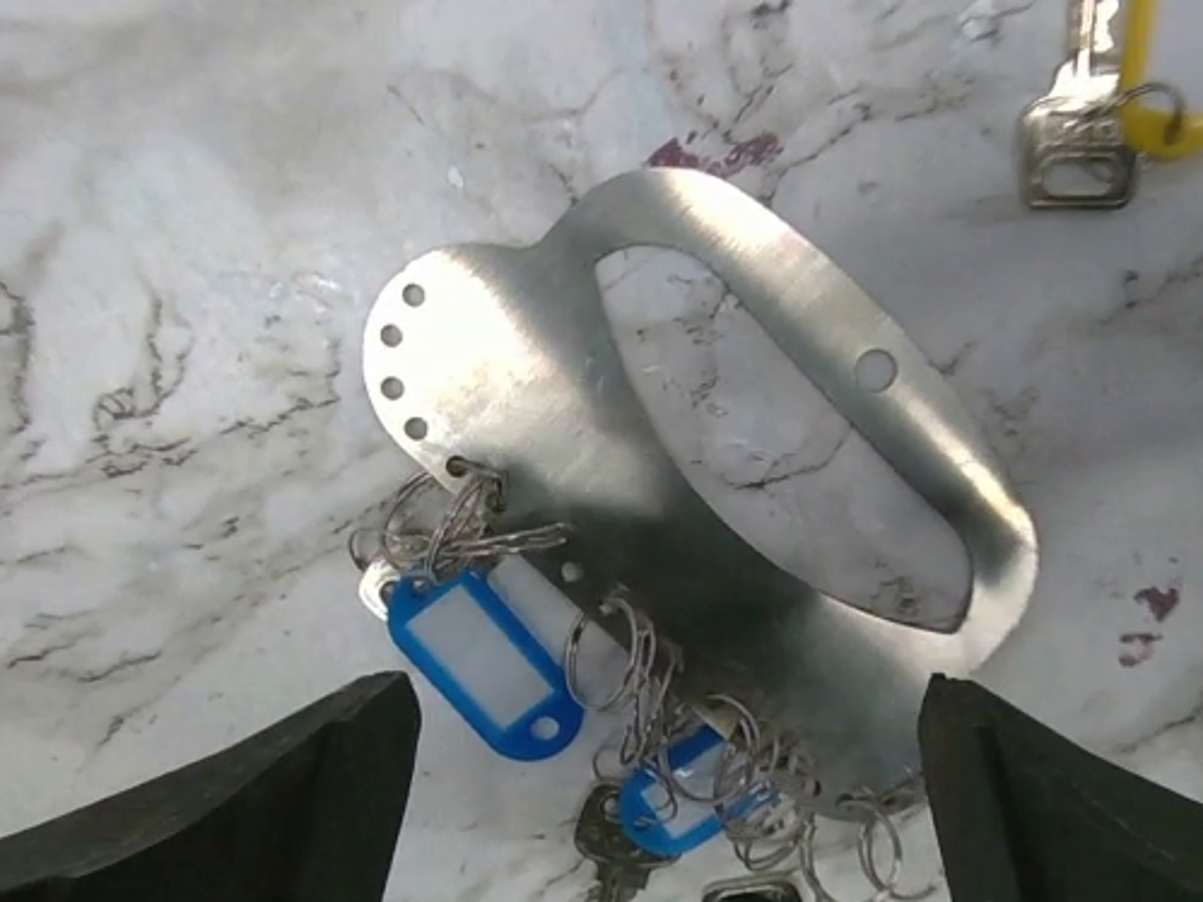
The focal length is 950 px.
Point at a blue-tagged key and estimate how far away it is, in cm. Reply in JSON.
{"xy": [456, 630], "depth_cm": 19.3}
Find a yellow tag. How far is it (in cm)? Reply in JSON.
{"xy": [1187, 37], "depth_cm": 17.1}
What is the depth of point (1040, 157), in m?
0.18
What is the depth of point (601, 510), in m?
0.19
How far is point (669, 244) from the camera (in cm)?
17.6
